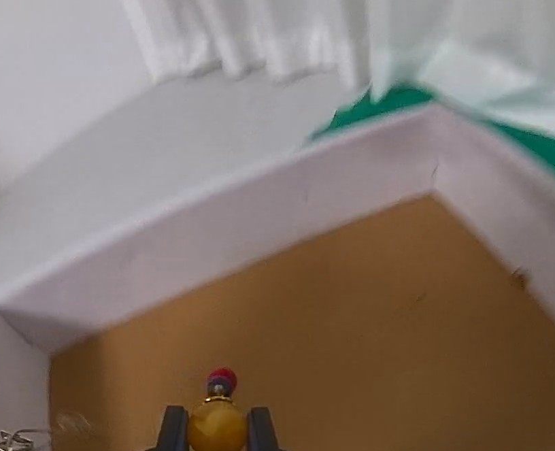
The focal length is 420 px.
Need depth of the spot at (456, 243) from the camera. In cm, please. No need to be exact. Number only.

37

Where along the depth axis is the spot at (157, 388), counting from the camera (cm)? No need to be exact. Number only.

32

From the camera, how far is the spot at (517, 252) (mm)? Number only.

324

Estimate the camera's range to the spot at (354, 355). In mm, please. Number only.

309

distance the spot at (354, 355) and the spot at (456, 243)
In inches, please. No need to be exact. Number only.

6

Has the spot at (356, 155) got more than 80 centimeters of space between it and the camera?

Nope.

